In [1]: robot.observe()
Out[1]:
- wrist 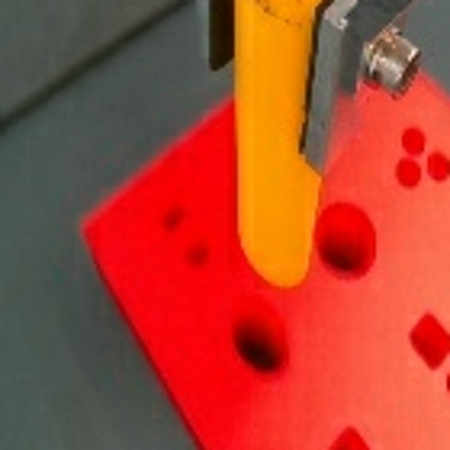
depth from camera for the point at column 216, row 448 The point at column 216, row 448 sits about 10.0 in away.
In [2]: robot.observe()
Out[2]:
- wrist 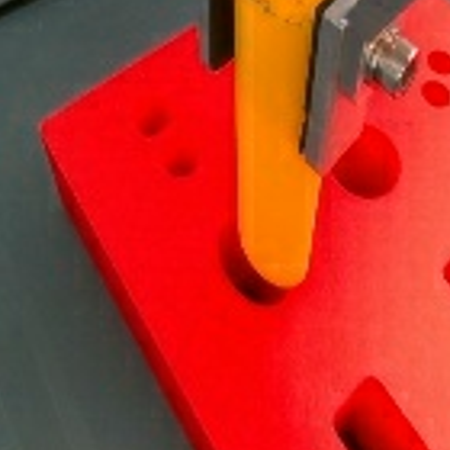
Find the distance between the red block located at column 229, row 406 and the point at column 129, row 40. About 8.8 in, straight-line.
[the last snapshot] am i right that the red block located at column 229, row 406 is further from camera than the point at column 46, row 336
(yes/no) no
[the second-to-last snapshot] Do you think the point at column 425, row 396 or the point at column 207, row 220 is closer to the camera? Pretty sure it's the point at column 425, row 396.
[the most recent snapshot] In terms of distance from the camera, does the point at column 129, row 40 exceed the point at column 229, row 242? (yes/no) yes
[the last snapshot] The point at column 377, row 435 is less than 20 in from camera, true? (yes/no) yes
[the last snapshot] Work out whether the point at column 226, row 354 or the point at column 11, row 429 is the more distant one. The farther one is the point at column 11, row 429.
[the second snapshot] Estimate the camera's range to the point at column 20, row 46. 13.4 in from the camera.
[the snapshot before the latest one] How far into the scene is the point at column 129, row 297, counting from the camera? Around 11.3 in.
